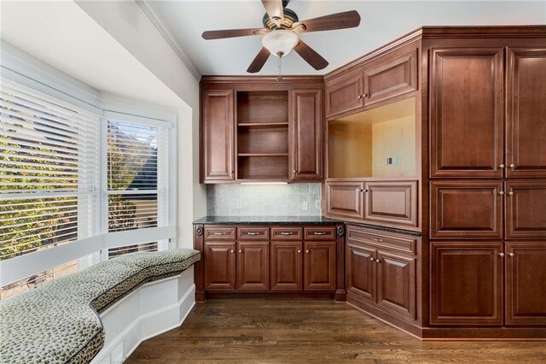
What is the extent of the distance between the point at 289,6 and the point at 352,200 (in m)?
1.95

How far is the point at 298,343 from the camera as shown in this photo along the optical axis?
2146 mm

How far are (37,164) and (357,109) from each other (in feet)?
9.44

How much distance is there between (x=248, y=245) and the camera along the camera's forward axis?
2.89 meters

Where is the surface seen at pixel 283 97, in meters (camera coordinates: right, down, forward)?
(0.14, -1.14, 3.38)

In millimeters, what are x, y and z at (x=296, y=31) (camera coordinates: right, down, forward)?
(165, -1060, 1758)

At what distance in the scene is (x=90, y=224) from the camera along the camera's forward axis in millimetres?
2318

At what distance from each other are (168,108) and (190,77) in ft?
1.41

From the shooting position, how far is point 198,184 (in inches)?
122

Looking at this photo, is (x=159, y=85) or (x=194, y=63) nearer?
(x=159, y=85)

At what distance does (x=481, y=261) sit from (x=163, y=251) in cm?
295

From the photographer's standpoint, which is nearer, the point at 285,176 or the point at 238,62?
the point at 238,62

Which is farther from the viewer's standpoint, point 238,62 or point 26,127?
point 238,62

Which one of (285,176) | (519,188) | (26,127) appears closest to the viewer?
(26,127)

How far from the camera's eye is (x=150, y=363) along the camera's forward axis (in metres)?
1.91

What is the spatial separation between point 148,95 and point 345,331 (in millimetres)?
2957

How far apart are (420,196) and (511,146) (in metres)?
0.84

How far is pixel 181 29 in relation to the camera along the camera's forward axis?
7.02 ft

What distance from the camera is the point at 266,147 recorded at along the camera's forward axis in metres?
3.48

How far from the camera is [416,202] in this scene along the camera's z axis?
2.23 meters

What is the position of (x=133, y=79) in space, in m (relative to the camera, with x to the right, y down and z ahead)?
(-1.18, -0.87, 2.11)

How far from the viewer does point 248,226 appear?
290cm

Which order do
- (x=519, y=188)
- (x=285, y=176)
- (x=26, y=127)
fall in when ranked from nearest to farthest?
(x=26, y=127) < (x=519, y=188) < (x=285, y=176)
